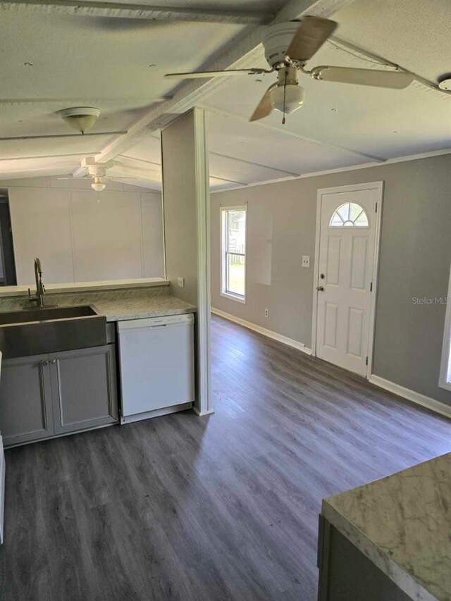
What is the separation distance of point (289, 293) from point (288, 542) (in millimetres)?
3686

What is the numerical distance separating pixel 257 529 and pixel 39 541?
1.15 metres

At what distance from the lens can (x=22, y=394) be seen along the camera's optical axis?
112 inches

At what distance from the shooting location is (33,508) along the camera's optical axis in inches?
90.5

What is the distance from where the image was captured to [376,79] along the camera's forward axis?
1.66 m

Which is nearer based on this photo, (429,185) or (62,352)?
(62,352)

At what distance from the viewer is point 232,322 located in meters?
6.80

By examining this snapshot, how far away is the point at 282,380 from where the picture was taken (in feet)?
13.9

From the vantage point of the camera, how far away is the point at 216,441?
3.04 meters

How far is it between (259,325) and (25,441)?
3874 millimetres

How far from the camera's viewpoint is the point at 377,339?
415cm

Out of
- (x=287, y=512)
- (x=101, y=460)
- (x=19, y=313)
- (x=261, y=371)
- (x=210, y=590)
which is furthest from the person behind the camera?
(x=261, y=371)

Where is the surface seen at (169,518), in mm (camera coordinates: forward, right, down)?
(2230, -316, 1233)

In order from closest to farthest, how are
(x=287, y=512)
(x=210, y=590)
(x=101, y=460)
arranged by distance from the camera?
(x=210, y=590), (x=287, y=512), (x=101, y=460)

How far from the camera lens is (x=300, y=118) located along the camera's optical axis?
9.46 ft

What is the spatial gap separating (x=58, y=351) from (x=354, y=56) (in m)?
2.64

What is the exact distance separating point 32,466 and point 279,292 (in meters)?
3.83

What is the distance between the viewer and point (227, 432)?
3176 millimetres

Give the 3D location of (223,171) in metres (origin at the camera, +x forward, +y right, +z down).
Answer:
(5.28, -0.02, -1.72)

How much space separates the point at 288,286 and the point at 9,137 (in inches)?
143

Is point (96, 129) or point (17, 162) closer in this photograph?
point (96, 129)

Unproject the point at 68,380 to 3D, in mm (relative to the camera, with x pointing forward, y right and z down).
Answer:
(2998, -1194, 609)
